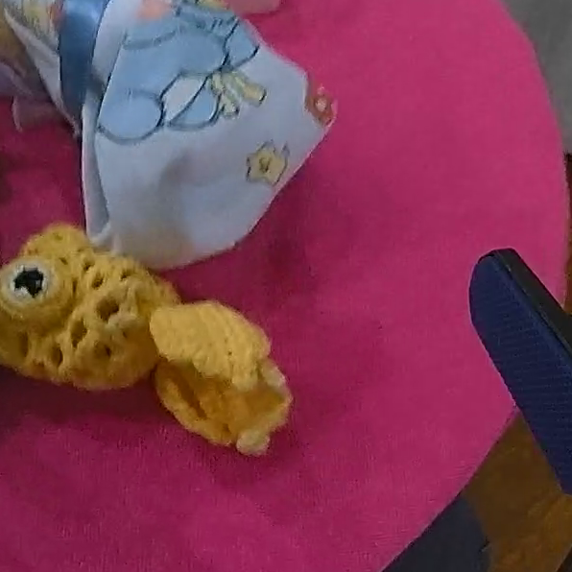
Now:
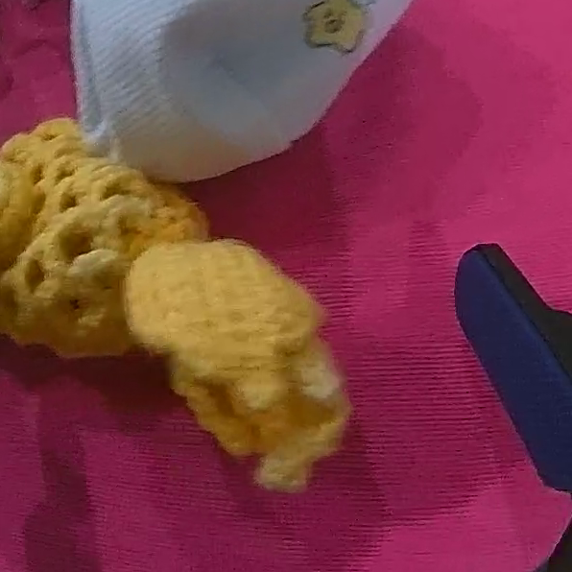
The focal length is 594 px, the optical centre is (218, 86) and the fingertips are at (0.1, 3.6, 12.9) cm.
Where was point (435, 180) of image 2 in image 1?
[331, 267]
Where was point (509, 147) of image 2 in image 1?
[386, 244]
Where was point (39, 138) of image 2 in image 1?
[52, 238]
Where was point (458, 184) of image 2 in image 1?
[348, 270]
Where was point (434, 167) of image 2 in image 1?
[330, 259]
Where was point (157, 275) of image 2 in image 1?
[172, 320]
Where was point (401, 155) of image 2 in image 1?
[307, 250]
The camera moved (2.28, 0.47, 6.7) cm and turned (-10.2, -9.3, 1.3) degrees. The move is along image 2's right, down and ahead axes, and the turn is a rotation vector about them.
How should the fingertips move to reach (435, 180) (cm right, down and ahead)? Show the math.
In image 1: (331, 267)
Lens distortion: too large to triangulate
Estimated depth ≈ 14.4 cm
Right of the camera ≈ 5.6 cm
Down from the camera ≈ 2.4 cm
Offset = (right, down, depth) - fingertips = (5.6, 2.4, 14.4) - (0.1, 3.6, 12.9) = (5.5, -1.2, 1.5) cm
Between the fingers? no
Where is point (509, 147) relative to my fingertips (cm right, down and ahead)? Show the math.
In image 1: (386, 244)
Lens distortion: too large to triangulate
Estimated depth ≈ 14.5 cm
Right of the camera ≈ 7.8 cm
Down from the camera ≈ 1.6 cm
Offset = (right, down, depth) - fingertips = (7.8, 1.6, 14.5) - (0.1, 3.6, 12.9) = (7.7, -2.0, 1.6) cm
Between the fingers? no
